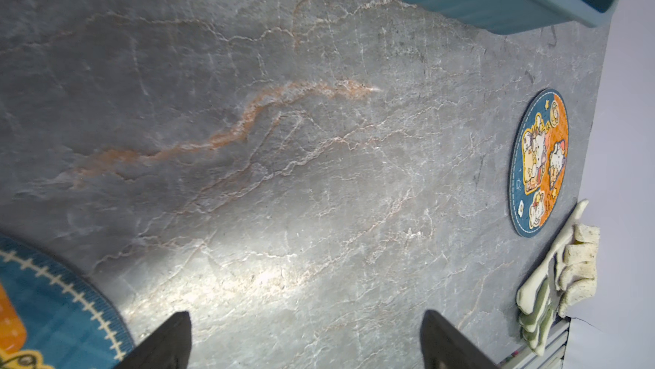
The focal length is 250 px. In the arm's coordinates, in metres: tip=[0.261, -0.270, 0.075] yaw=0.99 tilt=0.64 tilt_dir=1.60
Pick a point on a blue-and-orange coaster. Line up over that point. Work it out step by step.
Blue-and-orange coaster: at (541, 140)
Going straight down, the gripper lands at: (245, 267)
Offset right in the picture ≈ 0.381 m
Offset up in the picture ≈ 0.074 m
Picture right, in the arm's axes = (cos(yaw), sin(yaw)) = (cos(0.99), sin(0.99)) = (0.549, 0.836)
Picture up, in the arm's axes = (-sin(yaw), cos(yaw)) = (-0.836, 0.549)
Move = offset right · picture right + offset up · picture up = 0.381 · (0.549, 0.836) + 0.074 · (-0.836, 0.549) = (0.147, 0.359) m
Goal = tip + move = (0.261, -0.270) + (0.147, 0.359) = (0.408, 0.089) m
Length of the move = √(0.147² + 0.359²) = 0.388 m
Lined up to begin with (within 0.02 m)? 0.388 ≥ 0.02, so no
